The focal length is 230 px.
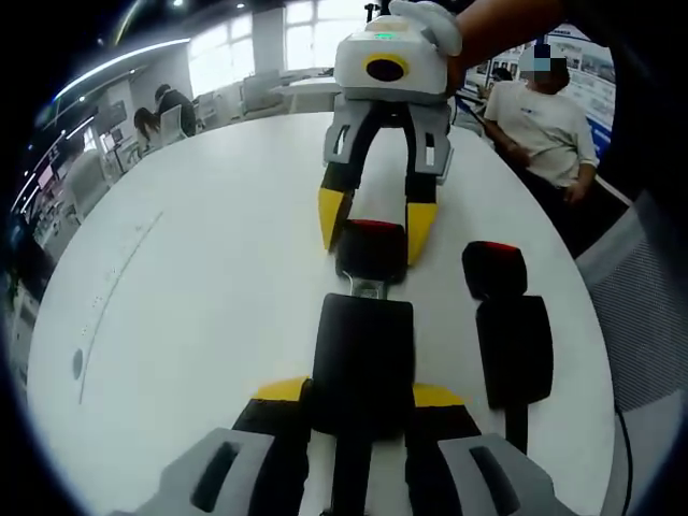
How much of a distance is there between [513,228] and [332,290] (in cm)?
22.7

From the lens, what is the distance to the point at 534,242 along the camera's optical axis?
212 mm

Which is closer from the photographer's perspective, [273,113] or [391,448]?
[391,448]

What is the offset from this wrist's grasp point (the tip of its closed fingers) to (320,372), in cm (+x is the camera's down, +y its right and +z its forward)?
(-1.4, -1.9, -1.5)

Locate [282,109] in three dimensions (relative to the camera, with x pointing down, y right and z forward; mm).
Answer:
(-1988, -839, 2048)

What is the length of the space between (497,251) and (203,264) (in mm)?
256

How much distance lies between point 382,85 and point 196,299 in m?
0.218

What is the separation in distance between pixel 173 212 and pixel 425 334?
0.338 m

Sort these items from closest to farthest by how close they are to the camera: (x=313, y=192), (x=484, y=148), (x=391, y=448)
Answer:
(x=391, y=448), (x=313, y=192), (x=484, y=148)

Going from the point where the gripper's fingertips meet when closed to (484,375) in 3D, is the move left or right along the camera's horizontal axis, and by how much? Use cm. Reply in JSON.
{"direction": "right", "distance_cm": 8.4}

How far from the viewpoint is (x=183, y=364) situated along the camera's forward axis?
4.91 inches

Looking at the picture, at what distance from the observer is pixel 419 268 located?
182 mm

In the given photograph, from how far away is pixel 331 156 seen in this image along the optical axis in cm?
16.4

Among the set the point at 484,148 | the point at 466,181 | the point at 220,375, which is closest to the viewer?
the point at 220,375

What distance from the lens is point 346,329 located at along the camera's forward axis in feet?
0.370

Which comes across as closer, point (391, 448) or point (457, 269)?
point (391, 448)

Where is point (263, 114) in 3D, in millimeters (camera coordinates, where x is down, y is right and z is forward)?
(-1932, -1057, 2031)

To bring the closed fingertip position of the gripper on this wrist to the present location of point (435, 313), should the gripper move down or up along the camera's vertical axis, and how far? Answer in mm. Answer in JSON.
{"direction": "up", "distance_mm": 33}

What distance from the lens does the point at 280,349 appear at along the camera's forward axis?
13.9 centimetres

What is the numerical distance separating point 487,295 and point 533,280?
0.090m

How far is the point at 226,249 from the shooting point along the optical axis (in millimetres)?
192

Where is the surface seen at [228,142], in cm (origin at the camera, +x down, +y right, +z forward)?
(-30.5, -28.1, 39.0)

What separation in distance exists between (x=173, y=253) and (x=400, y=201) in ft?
0.841

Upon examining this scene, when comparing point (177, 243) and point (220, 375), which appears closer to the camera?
point (220, 375)

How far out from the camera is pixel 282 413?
0.077 m

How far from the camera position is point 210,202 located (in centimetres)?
24.2

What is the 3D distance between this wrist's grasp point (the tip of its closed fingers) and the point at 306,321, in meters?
0.058
